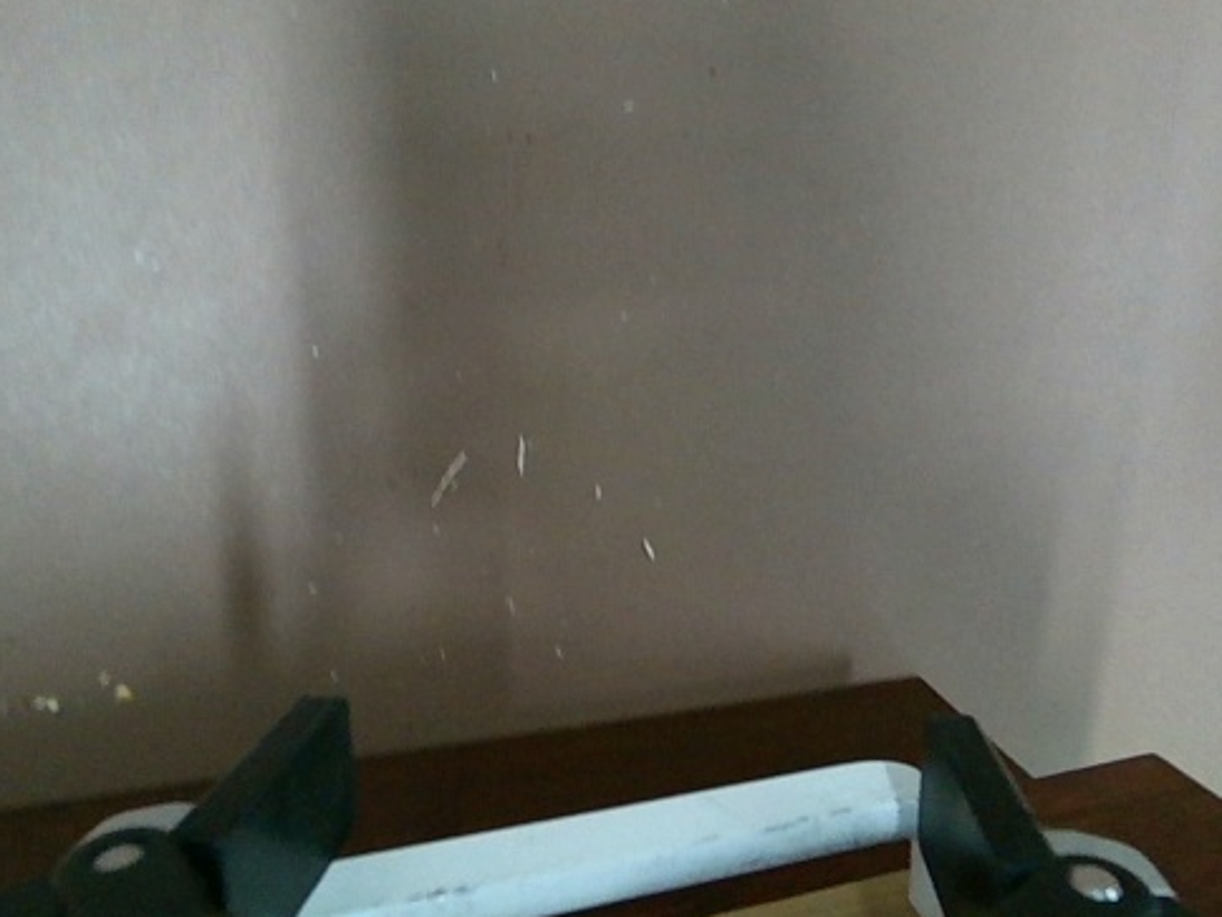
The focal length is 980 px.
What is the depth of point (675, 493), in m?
0.30
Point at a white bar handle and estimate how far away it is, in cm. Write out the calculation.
Position in the image: (609, 845)
Edge pixels: (578, 814), (599, 908)
Apparent size = √((599 − 578)² + (908 − 814)²) = 96 px
Physical size ≈ 2.0 cm
Depth = focal length × physical size / apparent size = 980 × 2.0 / 96 = 20.4 cm
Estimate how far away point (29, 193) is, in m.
0.23
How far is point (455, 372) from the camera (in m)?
0.27
